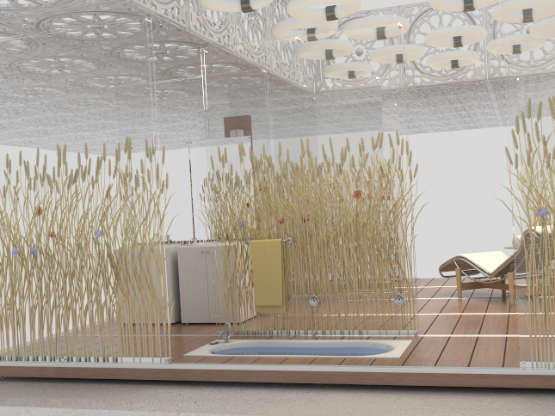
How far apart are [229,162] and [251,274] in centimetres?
102

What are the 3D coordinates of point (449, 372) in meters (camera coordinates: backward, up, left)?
(-5.06, -1.09, -1.14)

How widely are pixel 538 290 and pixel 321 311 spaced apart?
2.17m

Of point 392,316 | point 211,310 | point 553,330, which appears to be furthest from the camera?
point 211,310

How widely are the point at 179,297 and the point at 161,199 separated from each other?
2.41 meters

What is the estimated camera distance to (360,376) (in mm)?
5234

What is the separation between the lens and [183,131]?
832cm

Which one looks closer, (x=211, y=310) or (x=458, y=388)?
(x=458, y=388)

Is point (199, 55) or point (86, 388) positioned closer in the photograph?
point (86, 388)

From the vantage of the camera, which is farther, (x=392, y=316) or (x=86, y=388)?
(x=392, y=316)

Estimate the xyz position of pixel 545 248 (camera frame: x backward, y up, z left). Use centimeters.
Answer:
(-485, -26, -169)

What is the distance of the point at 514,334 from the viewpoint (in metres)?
6.19

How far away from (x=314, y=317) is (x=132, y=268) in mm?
1736

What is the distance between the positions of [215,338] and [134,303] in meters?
1.25

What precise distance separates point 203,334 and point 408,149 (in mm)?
2507

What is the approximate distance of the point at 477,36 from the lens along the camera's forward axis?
29.4 ft

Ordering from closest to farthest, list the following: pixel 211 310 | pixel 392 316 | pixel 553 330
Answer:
1. pixel 553 330
2. pixel 392 316
3. pixel 211 310

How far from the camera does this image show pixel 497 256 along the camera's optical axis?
342 inches

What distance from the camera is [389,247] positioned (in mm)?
6401

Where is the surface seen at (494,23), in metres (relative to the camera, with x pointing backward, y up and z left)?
(-11.00, 2.62, -3.08)

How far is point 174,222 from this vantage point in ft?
27.4

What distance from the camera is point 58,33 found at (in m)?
5.91

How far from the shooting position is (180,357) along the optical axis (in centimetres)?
596
